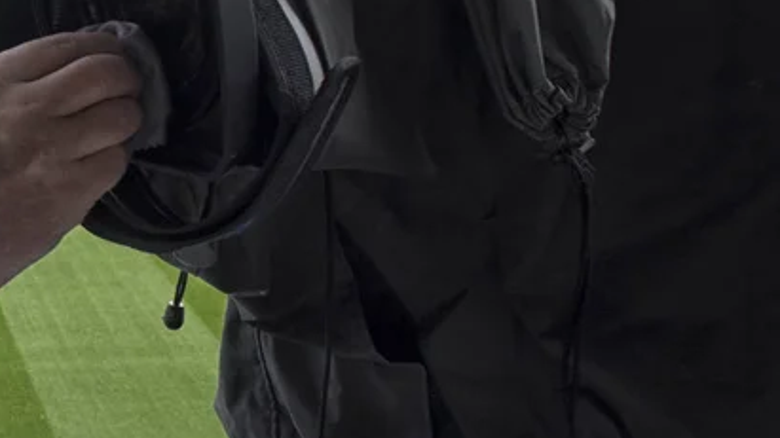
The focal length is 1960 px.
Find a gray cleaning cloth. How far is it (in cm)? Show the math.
Pixel: (150, 82)
Edge pixels: (128, 23), (162, 145)
Size in the image = sqrt((162 - 128)^2 + (145 - 23)^2) = 127 px
Physical size ≈ 7.9 cm
Depth = focal length * physical size / size in the image = 1960 * 7.9 / 127 = 121.9 cm
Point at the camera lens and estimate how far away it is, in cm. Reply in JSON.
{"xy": [145, 2], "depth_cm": 124.8}
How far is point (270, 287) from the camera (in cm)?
140.4
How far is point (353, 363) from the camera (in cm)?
141.5
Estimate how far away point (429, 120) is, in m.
1.306
